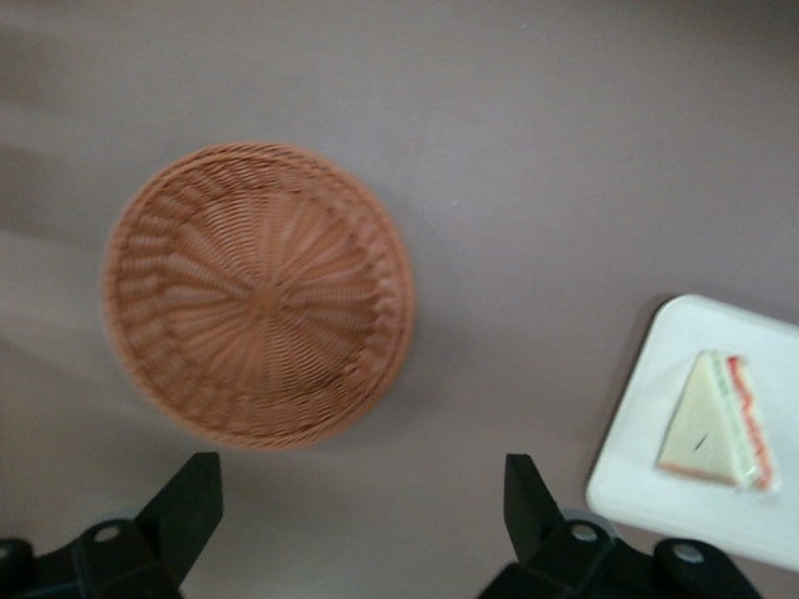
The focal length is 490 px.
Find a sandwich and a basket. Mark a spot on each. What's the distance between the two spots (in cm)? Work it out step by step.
Sandwich: at (718, 423), depth ≈ 53.3 cm
Basket: at (256, 292), depth ≈ 49.7 cm
Difference in the image plane ≈ 52.1 cm
Depth difference = 53.3 − 49.7 = 3.6 cm
Distance = √(difference in the image plane² + depth difference²) = √(52.1² + 3.6²) = 52.2 cm
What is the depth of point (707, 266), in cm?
51.1
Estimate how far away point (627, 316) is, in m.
0.52
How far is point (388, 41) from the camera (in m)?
0.47
